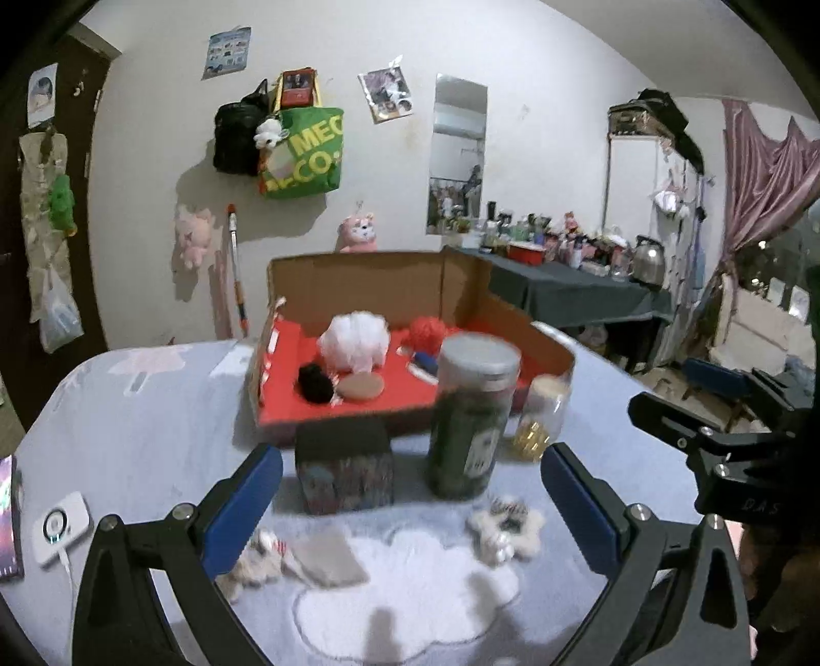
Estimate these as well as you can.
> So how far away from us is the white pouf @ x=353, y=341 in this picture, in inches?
about 15.3 inches
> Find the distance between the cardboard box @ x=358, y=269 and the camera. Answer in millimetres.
about 481 millimetres
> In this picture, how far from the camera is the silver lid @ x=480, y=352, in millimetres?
about 209 millimetres
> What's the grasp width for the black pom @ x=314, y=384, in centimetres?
about 4.2 centimetres
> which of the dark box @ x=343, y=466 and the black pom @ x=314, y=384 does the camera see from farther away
the black pom
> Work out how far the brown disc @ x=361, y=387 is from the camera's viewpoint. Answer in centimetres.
about 36.5 centimetres
